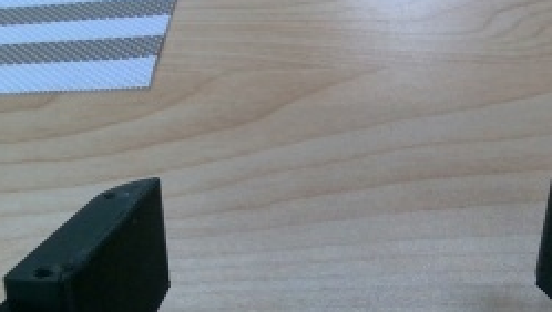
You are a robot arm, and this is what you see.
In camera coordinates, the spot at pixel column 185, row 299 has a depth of 13 centimetres.
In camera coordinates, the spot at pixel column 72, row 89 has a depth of 18 centimetres.
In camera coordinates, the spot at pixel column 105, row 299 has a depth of 7 centimetres.
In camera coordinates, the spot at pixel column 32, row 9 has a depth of 21 centimetres.
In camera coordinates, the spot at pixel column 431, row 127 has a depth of 14 centimetres.
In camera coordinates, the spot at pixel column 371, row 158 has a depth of 14 centimetres.
